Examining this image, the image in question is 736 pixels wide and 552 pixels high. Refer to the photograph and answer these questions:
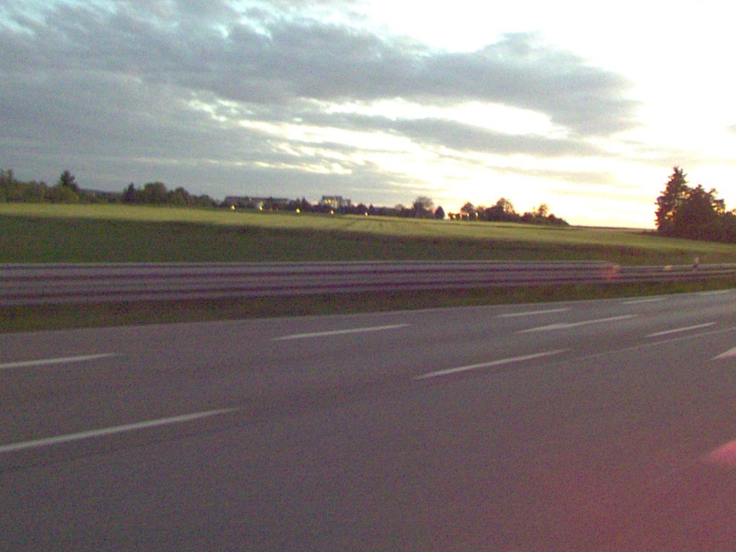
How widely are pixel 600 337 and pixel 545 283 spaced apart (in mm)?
9193

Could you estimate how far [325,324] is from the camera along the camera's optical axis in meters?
12.7

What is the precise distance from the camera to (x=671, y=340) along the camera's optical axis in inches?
421

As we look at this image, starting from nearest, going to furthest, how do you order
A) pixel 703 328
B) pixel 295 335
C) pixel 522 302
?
pixel 295 335 → pixel 703 328 → pixel 522 302

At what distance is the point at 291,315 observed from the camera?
49.4 ft

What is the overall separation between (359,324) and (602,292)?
40.8 ft

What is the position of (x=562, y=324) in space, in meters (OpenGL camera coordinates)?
(3.85, -0.92, -12.94)

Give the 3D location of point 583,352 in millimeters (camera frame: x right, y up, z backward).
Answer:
(3120, -1060, -9481)

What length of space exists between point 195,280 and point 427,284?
21.2ft

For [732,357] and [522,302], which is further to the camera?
[522,302]

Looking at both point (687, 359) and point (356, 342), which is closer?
point (687, 359)

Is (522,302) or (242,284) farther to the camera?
(522,302)

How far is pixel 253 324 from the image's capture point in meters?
12.6

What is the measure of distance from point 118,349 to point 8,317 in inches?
229

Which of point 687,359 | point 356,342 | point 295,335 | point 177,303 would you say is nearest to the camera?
point 687,359

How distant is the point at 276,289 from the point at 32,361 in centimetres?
702

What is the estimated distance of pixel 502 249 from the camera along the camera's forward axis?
119 feet

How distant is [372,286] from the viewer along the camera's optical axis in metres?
16.5

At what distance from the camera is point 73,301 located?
12.5m

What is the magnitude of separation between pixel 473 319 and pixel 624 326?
2.95m

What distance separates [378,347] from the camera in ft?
32.2

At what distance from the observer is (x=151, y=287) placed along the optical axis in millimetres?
13297

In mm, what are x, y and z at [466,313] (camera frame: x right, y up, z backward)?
(2263, -813, -14951)
